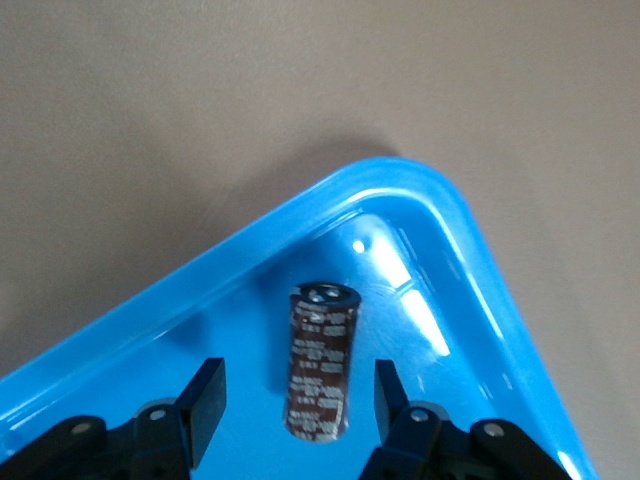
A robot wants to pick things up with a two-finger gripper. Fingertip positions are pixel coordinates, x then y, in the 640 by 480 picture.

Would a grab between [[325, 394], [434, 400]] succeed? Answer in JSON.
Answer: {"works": false, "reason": "finger_hits_object"}

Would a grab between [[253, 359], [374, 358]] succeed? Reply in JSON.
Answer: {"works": true}

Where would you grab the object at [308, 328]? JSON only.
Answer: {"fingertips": [[260, 351], [368, 352]]}

